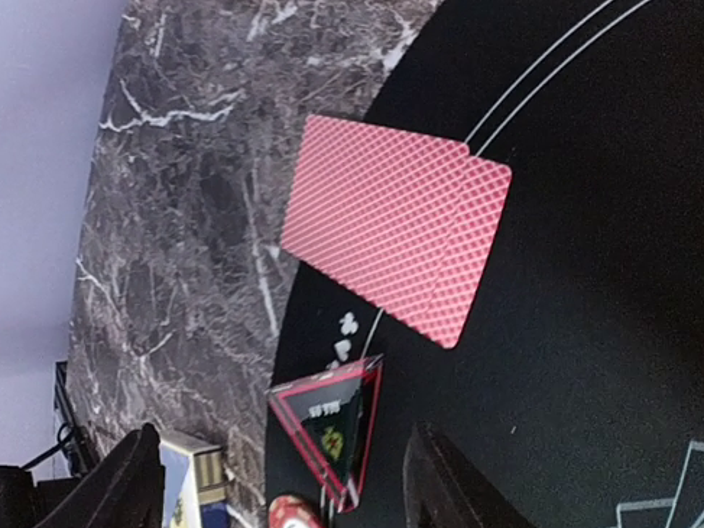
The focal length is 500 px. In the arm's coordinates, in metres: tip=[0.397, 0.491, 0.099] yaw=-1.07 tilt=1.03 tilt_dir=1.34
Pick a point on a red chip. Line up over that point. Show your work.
Red chip: at (294, 527)
Spot straight below the gripper: (483, 388)
Offset right in the picture: about -0.091 m
Offset up in the picture: about -0.081 m
Picture right, in the arm's axes = (cos(yaw), sin(yaw)) = (cos(-1.07), sin(-1.07)) = (0.480, -0.877)
Picture up, in the arm's axes = (-sin(yaw), cos(yaw)) = (0.877, 0.480)
Move = offset right * picture right + offset up * picture up = -0.091 * (0.480, -0.877) + (-0.081) * (0.877, 0.480) = (-0.115, 0.041) m
Goal = tip + move = (0.397, 0.491) + (-0.115, 0.041) = (0.282, 0.532) m
Length of the move = sqrt((-0.115)^2 + 0.041^2) = 0.122 m
Lined up before the move (within 0.02 m)? 0.122 >= 0.02, so no
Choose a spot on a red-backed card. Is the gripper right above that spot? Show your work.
Red-backed card: at (393, 210)
Spot straight below the gripper: (483, 388)
Offset right in the picture: about -0.035 m
Offset up in the picture: about 0.063 m
Picture right, in the arm's axes = (cos(yaw), sin(yaw)) = (cos(-1.07), sin(-1.07)) = (0.480, -0.877)
Picture up, in the arm's axes = (-sin(yaw), cos(yaw)) = (0.877, 0.480)
Move = offset right * picture right + offset up * picture up = -0.035 * (0.480, -0.877) + 0.063 * (0.877, 0.480) = (0.038, 0.061) m
Goal = tip + move = (0.397, 0.491) + (0.038, 0.061) = (0.435, 0.552) m
Length of the move = sqrt(0.038^2 + 0.061^2) = 0.072 m
Lined up (within 0.02 m)? 0.072 >= 0.02, so no
